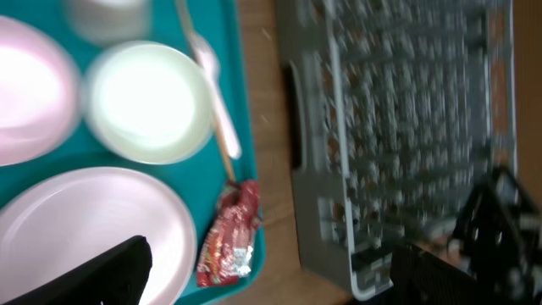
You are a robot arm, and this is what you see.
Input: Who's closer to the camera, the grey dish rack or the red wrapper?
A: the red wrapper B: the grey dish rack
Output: A
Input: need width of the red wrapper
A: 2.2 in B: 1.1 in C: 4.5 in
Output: A
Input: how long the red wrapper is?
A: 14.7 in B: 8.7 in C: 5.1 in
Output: C
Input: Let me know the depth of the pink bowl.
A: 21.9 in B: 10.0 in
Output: B
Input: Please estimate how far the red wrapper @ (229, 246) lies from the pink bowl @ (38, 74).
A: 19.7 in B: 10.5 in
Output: B
